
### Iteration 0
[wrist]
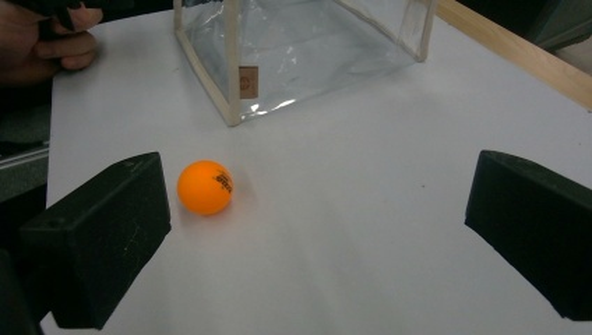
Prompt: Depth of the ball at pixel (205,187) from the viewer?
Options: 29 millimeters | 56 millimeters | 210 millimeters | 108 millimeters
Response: 210 millimeters


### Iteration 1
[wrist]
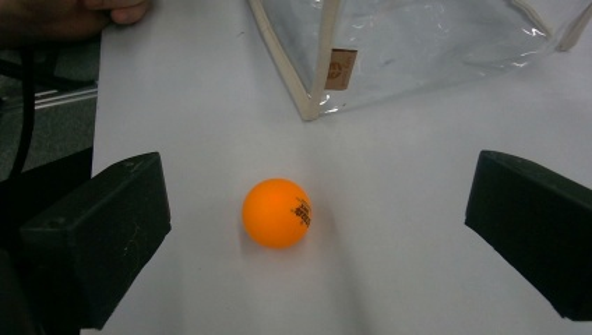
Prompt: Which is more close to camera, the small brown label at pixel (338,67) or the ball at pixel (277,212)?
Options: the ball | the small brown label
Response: the ball

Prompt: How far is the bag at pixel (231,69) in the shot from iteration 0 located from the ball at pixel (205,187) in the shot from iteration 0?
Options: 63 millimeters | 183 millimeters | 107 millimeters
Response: 107 millimeters

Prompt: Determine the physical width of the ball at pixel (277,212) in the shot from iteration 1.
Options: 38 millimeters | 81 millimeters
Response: 38 millimeters

